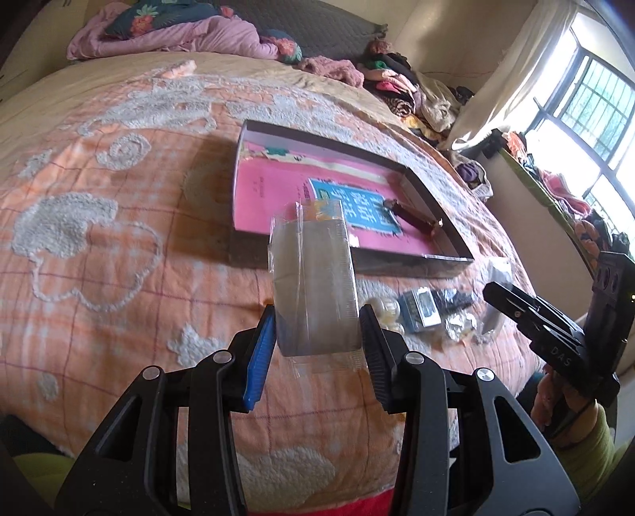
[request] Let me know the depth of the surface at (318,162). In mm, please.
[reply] 358
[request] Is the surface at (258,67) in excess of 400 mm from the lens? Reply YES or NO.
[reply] YES
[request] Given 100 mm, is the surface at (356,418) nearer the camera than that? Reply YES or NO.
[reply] NO
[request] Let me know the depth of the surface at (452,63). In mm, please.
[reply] 1539
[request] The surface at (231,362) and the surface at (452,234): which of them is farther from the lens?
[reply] surface at (452,234)
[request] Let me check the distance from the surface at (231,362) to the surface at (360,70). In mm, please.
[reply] 2138
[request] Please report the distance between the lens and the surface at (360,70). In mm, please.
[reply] 1545
